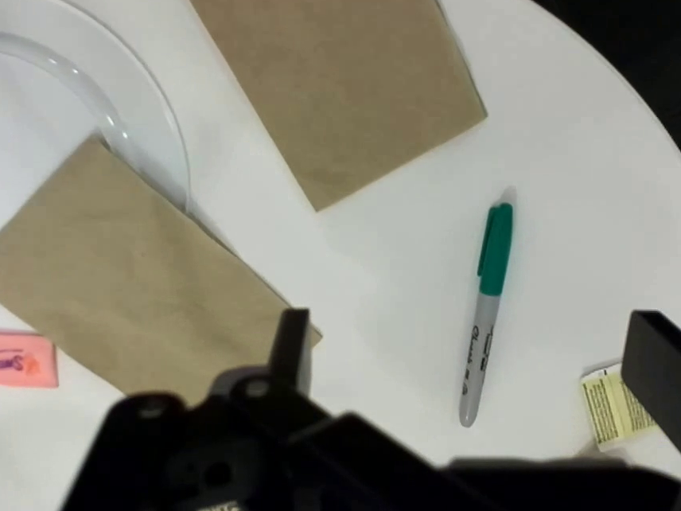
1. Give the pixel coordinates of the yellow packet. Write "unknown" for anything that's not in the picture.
x=609, y=411
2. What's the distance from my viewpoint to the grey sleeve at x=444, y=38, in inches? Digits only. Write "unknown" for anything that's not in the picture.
unknown
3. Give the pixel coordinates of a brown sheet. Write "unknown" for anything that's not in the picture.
x=138, y=272
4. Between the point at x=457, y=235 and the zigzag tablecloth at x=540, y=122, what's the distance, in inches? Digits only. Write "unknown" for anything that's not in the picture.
unknown
